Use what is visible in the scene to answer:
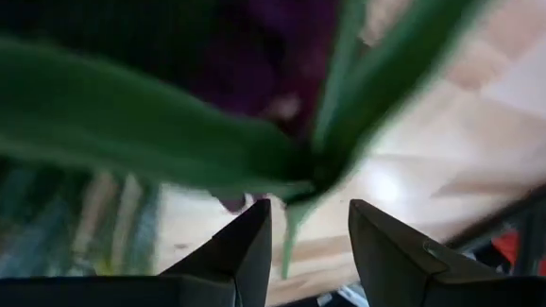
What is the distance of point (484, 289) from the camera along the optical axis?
4.3cm

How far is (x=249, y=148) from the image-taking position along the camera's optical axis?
0.326 ft

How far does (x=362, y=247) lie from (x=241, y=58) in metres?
0.064

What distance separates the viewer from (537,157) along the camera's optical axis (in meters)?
0.255

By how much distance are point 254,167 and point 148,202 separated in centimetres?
4.1

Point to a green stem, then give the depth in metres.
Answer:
(289,239), 0.195 metres

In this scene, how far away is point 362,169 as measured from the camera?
0.495ft

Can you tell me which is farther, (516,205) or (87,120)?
(516,205)

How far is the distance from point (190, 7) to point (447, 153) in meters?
0.165

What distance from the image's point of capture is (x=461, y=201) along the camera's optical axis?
282 millimetres

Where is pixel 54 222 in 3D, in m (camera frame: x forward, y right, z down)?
(0.099, -0.070, 0.022)

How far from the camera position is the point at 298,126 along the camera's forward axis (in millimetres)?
104

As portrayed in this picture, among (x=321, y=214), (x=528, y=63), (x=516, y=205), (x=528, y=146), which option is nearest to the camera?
(x=528, y=63)

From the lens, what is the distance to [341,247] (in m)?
0.259

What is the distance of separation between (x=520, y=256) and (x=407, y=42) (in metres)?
0.389

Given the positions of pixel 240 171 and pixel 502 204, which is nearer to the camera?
pixel 240 171

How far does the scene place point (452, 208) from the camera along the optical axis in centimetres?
29.1

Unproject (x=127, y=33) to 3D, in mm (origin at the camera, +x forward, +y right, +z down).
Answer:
(65, -30, -25)
